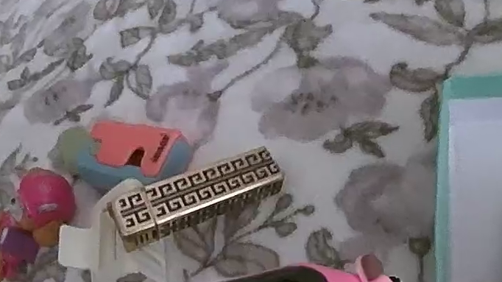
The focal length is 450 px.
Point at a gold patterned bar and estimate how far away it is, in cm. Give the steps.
Pixel: (188, 199)
Edges: (117, 226), (277, 164)
Span in the image = √((277 - 117)² + (226 - 164)²) = 172 px
True span ≈ 7.9 cm
Depth = focal length · true span / span in the image = 450 · 7.9 / 172 = 20.7 cm
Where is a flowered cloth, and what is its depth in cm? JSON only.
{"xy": [302, 23], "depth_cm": 27.7}
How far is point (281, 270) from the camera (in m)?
0.096
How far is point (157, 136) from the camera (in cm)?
23.8
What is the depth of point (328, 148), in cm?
22.5
